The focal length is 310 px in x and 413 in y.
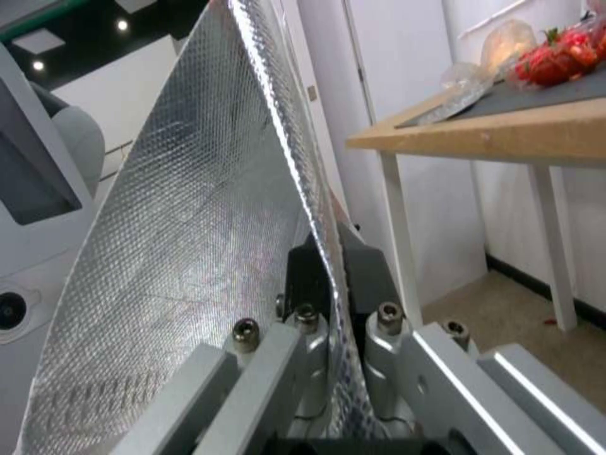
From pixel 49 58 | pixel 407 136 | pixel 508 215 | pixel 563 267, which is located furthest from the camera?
pixel 49 58

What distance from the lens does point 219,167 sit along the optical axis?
174 mm

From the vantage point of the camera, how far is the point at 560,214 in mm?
1034

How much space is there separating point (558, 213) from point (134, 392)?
1.307 m

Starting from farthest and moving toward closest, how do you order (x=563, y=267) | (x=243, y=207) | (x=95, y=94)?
(x=95, y=94) > (x=563, y=267) > (x=243, y=207)

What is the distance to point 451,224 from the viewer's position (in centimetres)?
144.1

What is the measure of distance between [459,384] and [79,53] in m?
4.735

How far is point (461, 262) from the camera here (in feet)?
4.843

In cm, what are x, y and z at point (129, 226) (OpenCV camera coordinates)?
(-9.3, -0.2, 16.3)

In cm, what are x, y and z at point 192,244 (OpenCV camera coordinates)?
(-6.5, 0.6, 17.8)

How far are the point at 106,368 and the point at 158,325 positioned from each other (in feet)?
0.096

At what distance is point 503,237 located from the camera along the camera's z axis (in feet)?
4.450

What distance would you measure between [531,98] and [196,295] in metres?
0.348

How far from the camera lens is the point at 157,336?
0.173 m

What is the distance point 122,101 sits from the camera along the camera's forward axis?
2.827 meters

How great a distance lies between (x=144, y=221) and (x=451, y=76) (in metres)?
0.545

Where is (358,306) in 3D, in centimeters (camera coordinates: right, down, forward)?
(1.9, 1.9, 10.4)

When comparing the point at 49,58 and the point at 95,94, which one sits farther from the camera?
the point at 49,58

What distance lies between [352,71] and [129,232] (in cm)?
127.0

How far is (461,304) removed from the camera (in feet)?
4.529

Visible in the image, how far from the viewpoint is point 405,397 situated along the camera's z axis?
0.089 m

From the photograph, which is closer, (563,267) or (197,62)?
(197,62)
